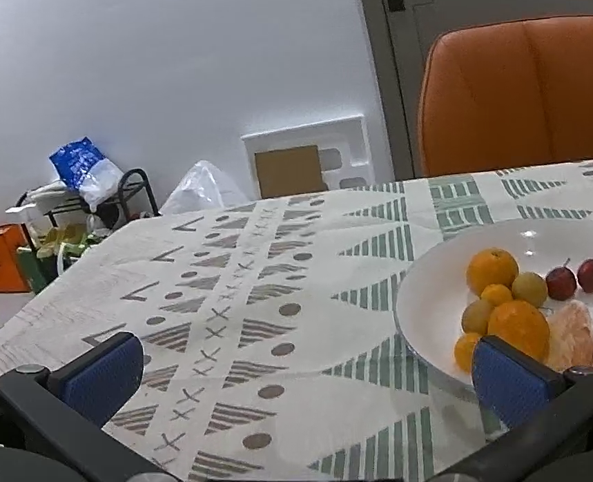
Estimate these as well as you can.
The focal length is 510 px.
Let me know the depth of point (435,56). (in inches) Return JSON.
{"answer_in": 31.3}

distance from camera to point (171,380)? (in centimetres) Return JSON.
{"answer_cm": 39.1}

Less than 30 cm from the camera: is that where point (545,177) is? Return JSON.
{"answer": false}

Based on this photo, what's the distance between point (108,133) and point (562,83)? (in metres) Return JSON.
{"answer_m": 1.810}

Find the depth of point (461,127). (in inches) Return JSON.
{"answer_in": 30.3}

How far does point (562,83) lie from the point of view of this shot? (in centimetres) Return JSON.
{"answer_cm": 77.2}

